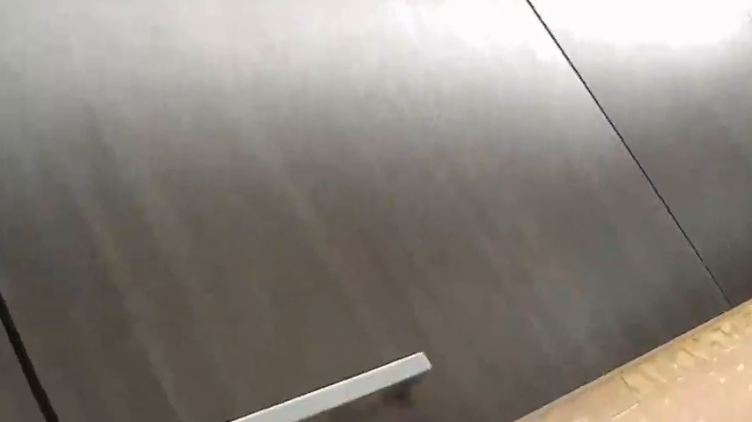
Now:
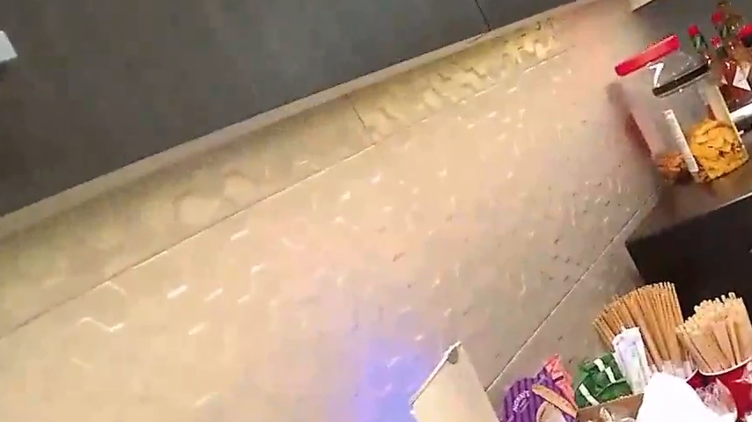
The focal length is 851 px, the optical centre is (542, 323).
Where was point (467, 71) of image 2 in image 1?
[713, 331]
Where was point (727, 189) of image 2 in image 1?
out of view
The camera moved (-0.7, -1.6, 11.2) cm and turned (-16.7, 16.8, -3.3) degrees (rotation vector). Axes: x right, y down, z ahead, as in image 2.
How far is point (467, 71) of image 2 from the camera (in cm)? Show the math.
In image 1: (713, 331)
Lens distortion: small
Without the rotation = (713, 331) rotated by (16.7, -16.8, 3.3) degrees = (468, 79)
Shift in y = 79 - 71 = 8 px, too small to triangulate
Estimated depth ~ 113.6 cm
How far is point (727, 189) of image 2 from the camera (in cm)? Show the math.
In image 1: out of view, so can't triangulate
Estimated depth ~ 129.4 cm
